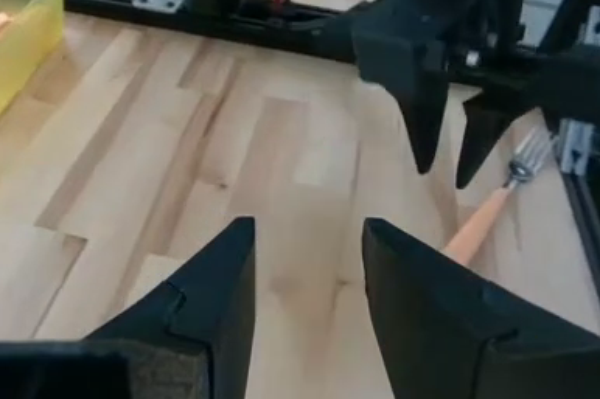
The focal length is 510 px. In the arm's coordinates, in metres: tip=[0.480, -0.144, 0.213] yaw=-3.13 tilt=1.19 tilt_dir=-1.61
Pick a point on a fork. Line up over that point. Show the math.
Fork: pixel (532, 152)
Where the gripper would land: below the image
Gap right in the image ~ 0.257 m
Gap up in the image ~ 0.272 m
Image right, in the arm's axes = (cos(yaw), sin(yaw)) = (cos(-3.13), sin(-3.13)) = (-1.000, -0.012)
Image up, in the arm's axes = (-sin(yaw), cos(yaw)) = (0.012, -1.000)
Move = gap right * image right + gap up * image up = 0.257 * (-1.000, -0.012) + 0.272 * (0.012, -1.000) = (-0.254, -0.275) m
New position = tip + move = (0.480, -0.144) + (-0.254, -0.275) = (0.226, -0.419) m
Distance to move = sqrt((-0.254)**2 + (-0.275)**2) = 0.374 m
Lined up before moving (within 0.02 m)? 0.374 >= 0.02, so no
